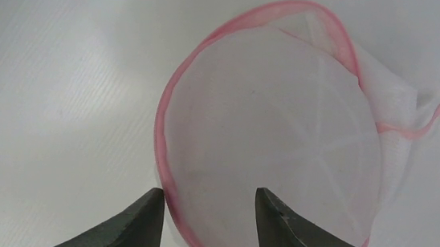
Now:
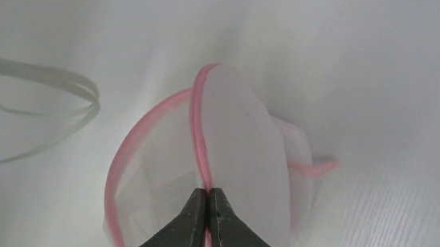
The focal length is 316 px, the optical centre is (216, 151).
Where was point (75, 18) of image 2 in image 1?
out of view
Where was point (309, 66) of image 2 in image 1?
[373, 4]
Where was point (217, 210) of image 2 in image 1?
on the gripper
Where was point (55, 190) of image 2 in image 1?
out of view
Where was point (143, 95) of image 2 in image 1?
out of view
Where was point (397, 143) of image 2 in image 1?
[437, 130]
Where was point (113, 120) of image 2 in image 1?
out of view
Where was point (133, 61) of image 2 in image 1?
out of view
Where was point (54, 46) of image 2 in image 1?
out of view
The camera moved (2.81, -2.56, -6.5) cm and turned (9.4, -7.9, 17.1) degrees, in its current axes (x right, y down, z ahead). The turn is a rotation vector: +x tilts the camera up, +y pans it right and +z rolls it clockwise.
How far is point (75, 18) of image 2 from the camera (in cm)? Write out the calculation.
In image 1: out of view, so can't triangulate
Depth by eye ≈ 37.0 cm
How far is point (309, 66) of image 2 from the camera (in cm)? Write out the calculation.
In image 1: (373, 4)
Lens distortion: small
Corrected for the turn = (373, 4) rotated by (-9.4, 7.9, -17.1) degrees = (373, 10)
Disparity in x = 373 - 309 = 64 px
Pixels from centre = 373 - 216 = 157 px
Depth = (focal length × move right - pixels from centre × move ahead) / disparity = (316 × 2.81 - 157 × (-6.5)) / 64 = (887.96 - (-1020.5)) / 64 = 1908.46 / 64 = 29.8 cm
